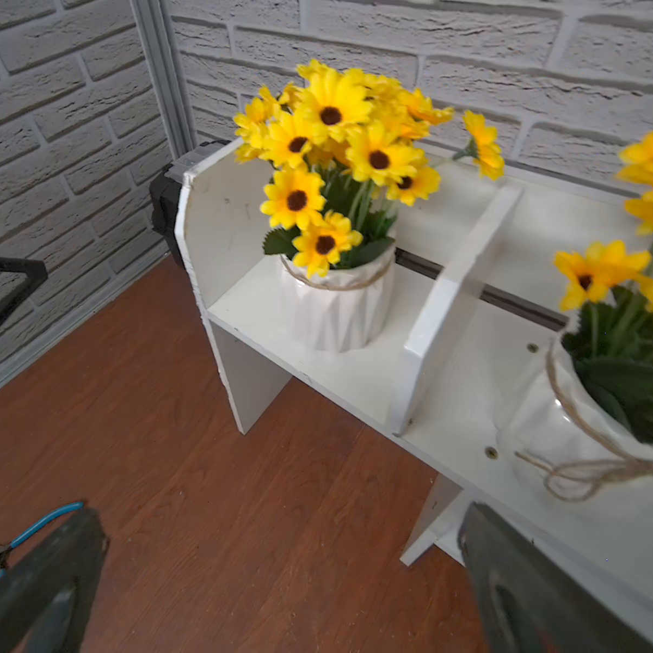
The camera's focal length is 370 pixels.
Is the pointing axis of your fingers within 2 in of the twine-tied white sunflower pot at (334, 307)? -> yes
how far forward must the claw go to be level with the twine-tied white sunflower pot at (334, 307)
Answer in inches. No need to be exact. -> 7 in
